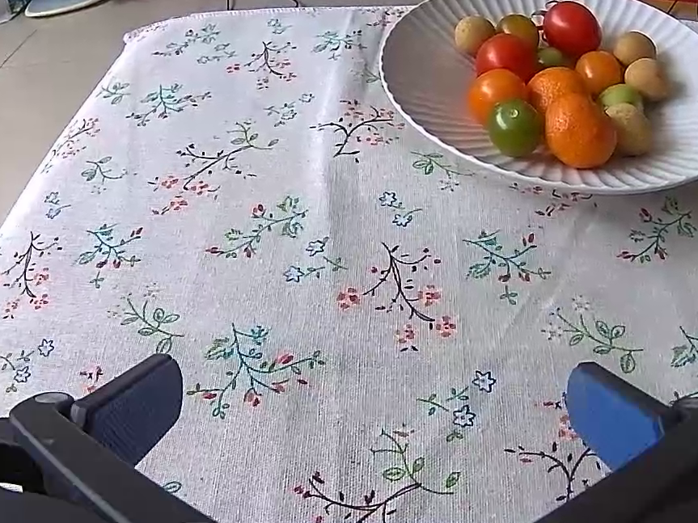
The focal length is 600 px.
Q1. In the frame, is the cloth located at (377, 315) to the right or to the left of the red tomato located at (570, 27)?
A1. Left

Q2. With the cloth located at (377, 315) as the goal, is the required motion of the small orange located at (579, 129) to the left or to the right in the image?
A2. Left

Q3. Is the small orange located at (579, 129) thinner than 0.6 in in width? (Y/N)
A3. N

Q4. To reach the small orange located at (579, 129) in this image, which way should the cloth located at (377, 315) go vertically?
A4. Up

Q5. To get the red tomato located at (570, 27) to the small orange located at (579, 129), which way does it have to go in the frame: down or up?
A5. Down

